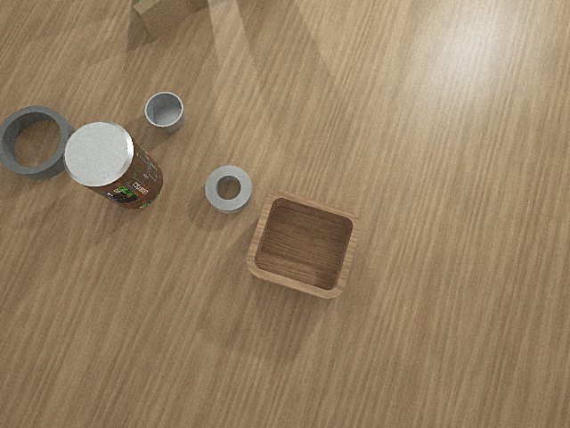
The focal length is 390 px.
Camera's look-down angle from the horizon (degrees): 77°
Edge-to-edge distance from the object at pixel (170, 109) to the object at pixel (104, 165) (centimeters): 3.7 centimeters
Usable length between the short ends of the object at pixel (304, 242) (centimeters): 9.8 centimeters
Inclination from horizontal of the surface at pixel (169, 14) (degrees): 90°
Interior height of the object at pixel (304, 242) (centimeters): 4.0 centimeters
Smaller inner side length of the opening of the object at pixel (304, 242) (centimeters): 8.7 centimeters
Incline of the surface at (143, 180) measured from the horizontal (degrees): 90°
